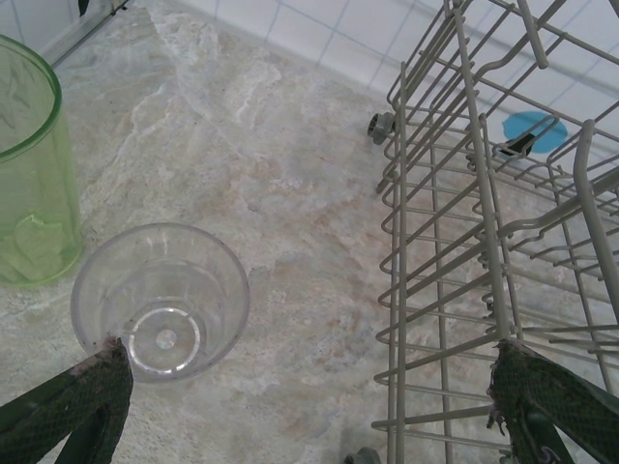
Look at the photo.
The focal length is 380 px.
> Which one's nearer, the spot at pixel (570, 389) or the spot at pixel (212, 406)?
The spot at pixel (570, 389)
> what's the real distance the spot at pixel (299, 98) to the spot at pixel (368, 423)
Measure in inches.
13.4 inches
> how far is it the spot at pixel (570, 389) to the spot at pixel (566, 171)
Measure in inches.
22.8 inches
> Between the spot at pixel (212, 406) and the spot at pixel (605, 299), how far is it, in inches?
17.5 inches
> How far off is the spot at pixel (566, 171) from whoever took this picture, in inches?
21.2 inches
